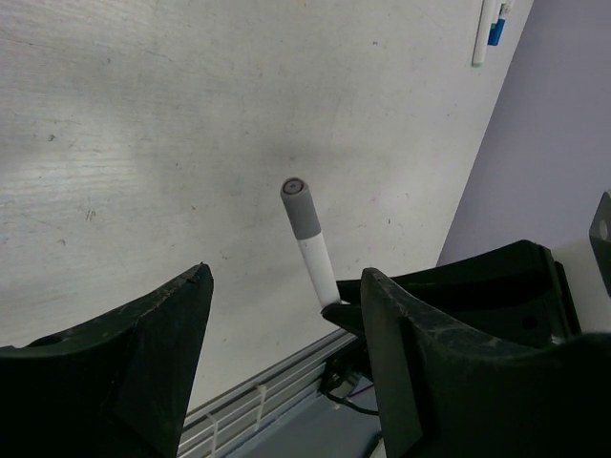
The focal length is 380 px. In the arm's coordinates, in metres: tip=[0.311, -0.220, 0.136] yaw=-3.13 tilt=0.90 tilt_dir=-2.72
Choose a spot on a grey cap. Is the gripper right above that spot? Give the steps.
Grey cap: pixel (296, 195)
Where the gripper would land: (134, 189)
Offset right in the image ≈ 0.020 m
Offset up in the image ≈ 0.024 m
Image right, in the arm's axes = (cos(yaw), sin(yaw)) = (cos(-3.13), sin(-3.13)) = (-1.000, -0.012)
Image up, in the arm's axes = (-sin(yaw), cos(yaw)) = (0.012, -1.000)
Move = offset right · image right + offset up · image up = 0.020 · (-1.000, -0.012) + 0.024 · (0.012, -1.000) = (-0.020, -0.024) m
Target = tip + move = (0.311, -0.220) + (-0.020, -0.024) = (0.291, -0.244) m
Length of the move = √((-0.020)² + (-0.024)²) = 0.031 m
Lined up (within 0.02 m)? 0.031 ≥ 0.02, so no
